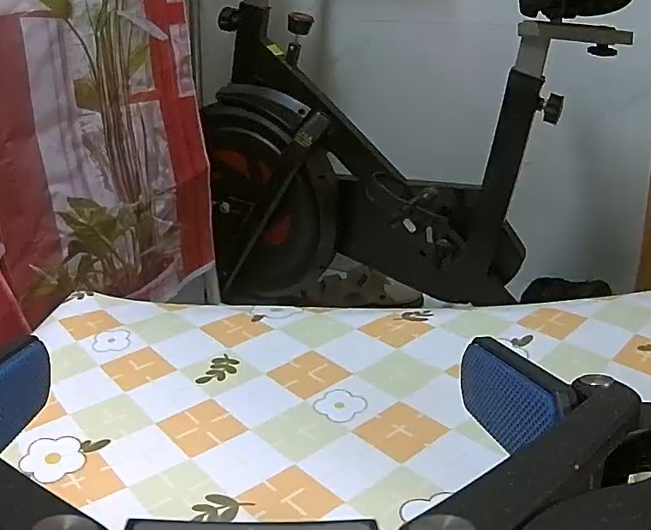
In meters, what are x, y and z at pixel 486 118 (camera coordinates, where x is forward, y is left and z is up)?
(1.395, -0.369, 0.321)

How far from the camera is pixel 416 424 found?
50.7 centimetres

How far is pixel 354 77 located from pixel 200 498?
1257mm

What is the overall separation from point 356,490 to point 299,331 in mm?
223

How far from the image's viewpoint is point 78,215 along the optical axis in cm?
107.0

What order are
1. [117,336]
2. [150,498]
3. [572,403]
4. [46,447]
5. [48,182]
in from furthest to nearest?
[48,182]
[117,336]
[46,447]
[150,498]
[572,403]

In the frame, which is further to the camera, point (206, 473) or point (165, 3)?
point (165, 3)

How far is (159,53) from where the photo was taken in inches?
45.42

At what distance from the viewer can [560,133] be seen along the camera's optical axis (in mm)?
1333

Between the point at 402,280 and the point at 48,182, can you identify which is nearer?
the point at 48,182

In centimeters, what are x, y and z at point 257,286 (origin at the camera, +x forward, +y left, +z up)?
(153.7, 16.2, -5.1)

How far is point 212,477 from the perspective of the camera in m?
0.462

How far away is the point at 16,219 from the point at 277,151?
56.5 cm

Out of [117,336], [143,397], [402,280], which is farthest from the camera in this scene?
[402,280]

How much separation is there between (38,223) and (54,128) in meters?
0.163

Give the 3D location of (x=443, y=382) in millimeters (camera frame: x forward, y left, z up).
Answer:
(554, -104, -103)

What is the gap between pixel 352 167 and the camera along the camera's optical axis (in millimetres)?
1286

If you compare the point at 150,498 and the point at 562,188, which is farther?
the point at 562,188

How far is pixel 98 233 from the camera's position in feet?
3.662

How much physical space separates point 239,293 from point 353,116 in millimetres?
519

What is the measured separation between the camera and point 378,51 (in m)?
1.460

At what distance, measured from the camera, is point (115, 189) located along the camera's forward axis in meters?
1.129

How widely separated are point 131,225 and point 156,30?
0.377 metres
